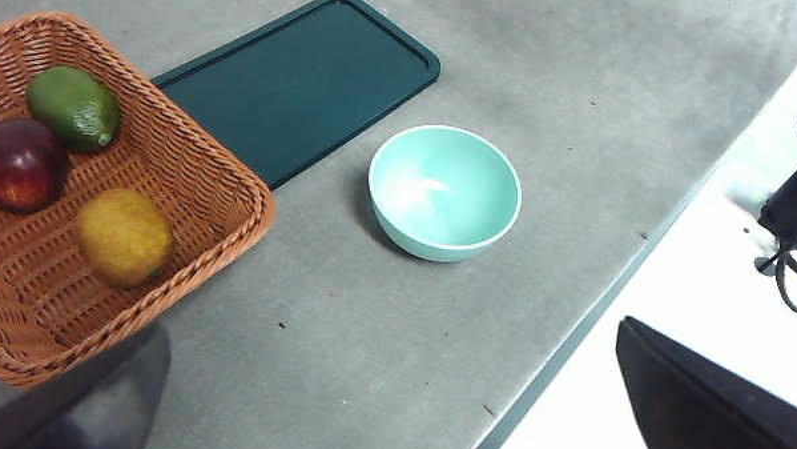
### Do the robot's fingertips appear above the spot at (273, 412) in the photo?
Yes.

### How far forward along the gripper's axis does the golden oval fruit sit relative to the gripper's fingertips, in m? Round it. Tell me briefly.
The golden oval fruit is 0.26 metres ahead.

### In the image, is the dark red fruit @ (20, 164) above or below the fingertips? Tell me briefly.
The dark red fruit @ (20, 164) appears above the fingertips in the image.

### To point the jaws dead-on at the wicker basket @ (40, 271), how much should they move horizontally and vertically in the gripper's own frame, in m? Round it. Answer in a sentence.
Move the gripper 0.25 metres to the left and 0.13 metres down.

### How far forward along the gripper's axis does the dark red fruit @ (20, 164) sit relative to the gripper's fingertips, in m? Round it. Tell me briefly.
The dark red fruit @ (20, 164) is 0.29 metres ahead.

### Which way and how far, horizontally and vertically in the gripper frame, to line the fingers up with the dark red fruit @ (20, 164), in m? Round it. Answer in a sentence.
Move the gripper 0.26 metres to the left and 0.06 metres down.

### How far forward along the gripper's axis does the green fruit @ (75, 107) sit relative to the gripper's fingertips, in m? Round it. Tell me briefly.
The green fruit @ (75, 107) is 0.34 metres ahead.

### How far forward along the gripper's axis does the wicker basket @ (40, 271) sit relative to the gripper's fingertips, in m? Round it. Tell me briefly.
The wicker basket is 0.27 metres ahead.

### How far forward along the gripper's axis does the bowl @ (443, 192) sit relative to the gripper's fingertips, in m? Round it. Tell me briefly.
The bowl is 0.38 metres ahead.

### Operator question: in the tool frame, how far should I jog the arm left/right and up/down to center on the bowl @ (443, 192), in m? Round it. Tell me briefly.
Shift 0.04 metres to the right and 0.11 metres down.

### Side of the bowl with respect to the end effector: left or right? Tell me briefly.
I'm going with right.

